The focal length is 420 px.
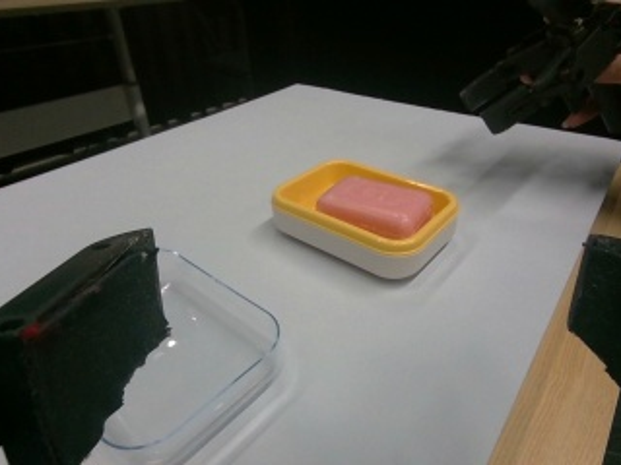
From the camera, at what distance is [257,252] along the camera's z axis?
0.330 m

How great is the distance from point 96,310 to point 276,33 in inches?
57.07

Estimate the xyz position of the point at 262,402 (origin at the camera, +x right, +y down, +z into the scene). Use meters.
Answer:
(-0.024, 0.088, 0.218)

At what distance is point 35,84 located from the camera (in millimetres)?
1771

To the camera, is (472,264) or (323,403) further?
(472,264)

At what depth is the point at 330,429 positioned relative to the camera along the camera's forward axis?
0.667ft

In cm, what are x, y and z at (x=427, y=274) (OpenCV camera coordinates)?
(8.4, 3.0, 29.8)

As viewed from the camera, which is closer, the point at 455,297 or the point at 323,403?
the point at 323,403

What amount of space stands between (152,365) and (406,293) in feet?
0.536

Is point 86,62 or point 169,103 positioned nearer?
point 86,62

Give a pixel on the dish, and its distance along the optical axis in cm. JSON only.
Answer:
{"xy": [365, 219], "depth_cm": 29.6}

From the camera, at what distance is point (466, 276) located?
0.293 metres

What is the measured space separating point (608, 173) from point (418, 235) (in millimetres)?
281

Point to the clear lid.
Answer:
(191,353)

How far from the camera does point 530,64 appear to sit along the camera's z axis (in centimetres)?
37.9

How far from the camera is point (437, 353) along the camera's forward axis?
0.238 metres

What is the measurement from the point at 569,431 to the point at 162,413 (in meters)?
0.200

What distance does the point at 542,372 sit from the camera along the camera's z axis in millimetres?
223

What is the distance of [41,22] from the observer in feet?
5.574
